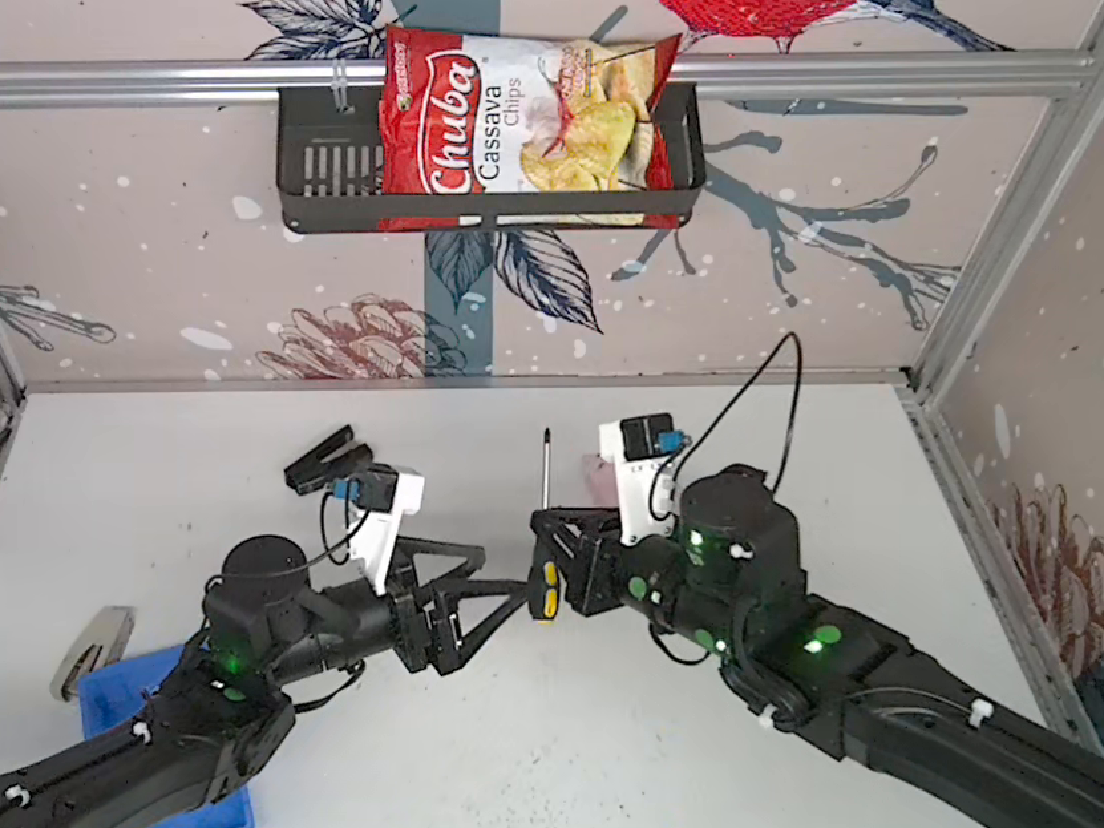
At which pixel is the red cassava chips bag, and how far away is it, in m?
(462, 114), 0.893 m
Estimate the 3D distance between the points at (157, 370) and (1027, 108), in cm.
103.4
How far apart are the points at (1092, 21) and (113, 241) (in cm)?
102.3
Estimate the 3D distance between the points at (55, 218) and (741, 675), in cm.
88.6
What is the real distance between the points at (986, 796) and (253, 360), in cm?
96.4
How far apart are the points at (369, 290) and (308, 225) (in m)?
0.26
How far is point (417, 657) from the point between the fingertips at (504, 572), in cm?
10.7
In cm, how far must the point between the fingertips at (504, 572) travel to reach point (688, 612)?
15.4
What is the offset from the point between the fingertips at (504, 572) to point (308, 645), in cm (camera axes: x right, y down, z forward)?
-14.4, 4.5, -6.6
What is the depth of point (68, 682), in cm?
94.6
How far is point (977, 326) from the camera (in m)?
1.17
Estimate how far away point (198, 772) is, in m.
0.60
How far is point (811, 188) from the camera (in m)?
1.08
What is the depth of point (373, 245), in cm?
112.8
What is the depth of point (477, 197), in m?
0.90
